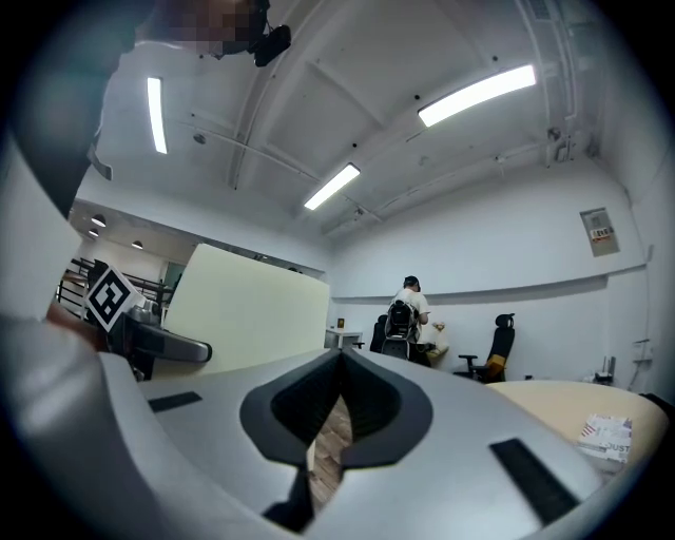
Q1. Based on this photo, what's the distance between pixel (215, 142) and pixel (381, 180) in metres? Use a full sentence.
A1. The Euclidean distance from pixel (215, 142) to pixel (381, 180) measures 3.00 metres.

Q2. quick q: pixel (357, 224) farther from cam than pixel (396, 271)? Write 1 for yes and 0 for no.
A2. 1

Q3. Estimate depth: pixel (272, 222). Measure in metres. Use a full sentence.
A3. The depth at pixel (272, 222) is 3.37 metres.

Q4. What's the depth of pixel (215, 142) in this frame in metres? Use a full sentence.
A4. The range from the camera to pixel (215, 142) is 1.89 metres.

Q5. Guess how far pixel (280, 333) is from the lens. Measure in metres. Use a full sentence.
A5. Relative to the camera, pixel (280, 333) sits at a depth of 0.27 metres.

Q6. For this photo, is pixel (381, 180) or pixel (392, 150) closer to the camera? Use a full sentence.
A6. For pixel (381, 180) versus pixel (392, 150), closer to the camera is pixel (392, 150).

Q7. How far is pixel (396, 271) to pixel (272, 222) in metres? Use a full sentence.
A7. The distance of pixel (396, 271) from pixel (272, 222) is about 2.84 metres.

